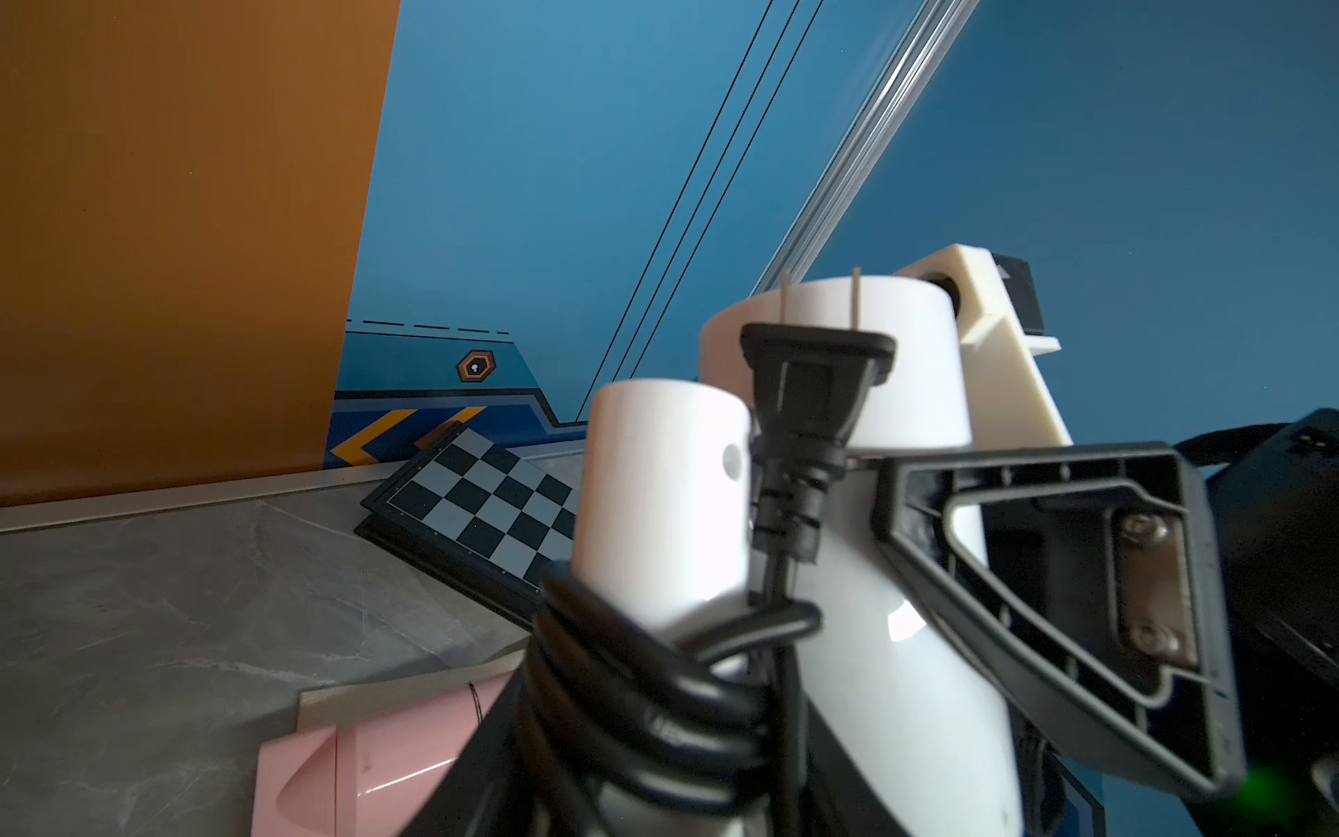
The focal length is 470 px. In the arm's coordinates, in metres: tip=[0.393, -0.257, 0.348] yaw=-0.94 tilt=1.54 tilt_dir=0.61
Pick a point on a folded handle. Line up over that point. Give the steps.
Folded handle: pixel (667, 506)
Going straight down, the gripper lands at: (655, 676)
Gap right in the image ≈ -0.018 m (measured in the arm's xy plane; from this camera angle, the point appears right of the landing spot)
Gap up in the image ≈ -0.001 m
Image right, in the arm's axes = (cos(yaw), sin(yaw)) = (cos(-0.94), sin(-0.94)) = (0.590, -0.808)
Image up, in the arm's axes = (-sin(yaw), cos(yaw)) = (0.808, 0.590)
Move = gap right · image right + gap up · image up = -0.018 · (0.590, -0.808) + (-0.001) · (0.808, 0.590) = (-0.011, 0.014) m
Target = tip + move = (0.393, -0.257) + (-0.011, 0.014) = (0.382, -0.243) m
Distance to move = √((-0.011)² + 0.014²) = 0.018 m
Already lined up (within 0.02 m)? 0.018 < 0.02, so yes
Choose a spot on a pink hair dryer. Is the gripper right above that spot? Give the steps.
Pink hair dryer: pixel (363, 769)
Going straight down, the gripper lands at: (655, 676)
Gap right in the image ≈ -0.050 m
Gap up in the image ≈ 0.085 m (measured in the arm's xy plane; from this camera angle, the point appears below the landing spot)
Image right, in the arm's axes = (cos(yaw), sin(yaw)) = (cos(-0.94), sin(-0.94)) = (0.590, -0.808)
Image up, in the arm's axes = (-sin(yaw), cos(yaw)) = (0.808, 0.590)
Move = gap right · image right + gap up · image up = -0.050 · (0.590, -0.808) + 0.085 · (0.808, 0.590) = (0.039, 0.091) m
Target = tip + move = (0.393, -0.257) + (0.039, 0.091) = (0.432, -0.166) m
Distance to move = √(0.039² + 0.091²) = 0.099 m
Lined up (within 0.02 m)? 0.099 ≥ 0.02, so no
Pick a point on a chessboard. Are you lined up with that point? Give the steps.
Chessboard: pixel (485, 501)
Going straight down, the gripper lands at: (655, 676)
Gap right in the image ≈ -0.052 m
Gap up in the image ≈ 0.330 m
Image right, in the arm's axes = (cos(yaw), sin(yaw)) = (cos(-0.94), sin(-0.94)) = (0.590, -0.808)
Image up, in the arm's axes = (-sin(yaw), cos(yaw)) = (0.808, 0.590)
Move = gap right · image right + gap up · image up = -0.052 · (0.590, -0.808) + 0.330 · (0.808, 0.590) = (0.236, 0.237) m
Target = tip + move = (0.393, -0.257) + (0.236, 0.237) = (0.629, -0.020) m
Distance to move = √(0.236² + 0.237²) = 0.334 m
Lined up (within 0.02 m)? 0.334 ≥ 0.02, so no
